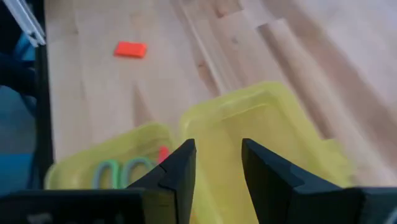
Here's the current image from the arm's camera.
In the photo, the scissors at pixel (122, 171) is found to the left of the gripper.
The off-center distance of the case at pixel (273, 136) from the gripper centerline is 7.3 centimeters to the right.
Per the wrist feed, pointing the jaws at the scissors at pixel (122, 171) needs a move down.
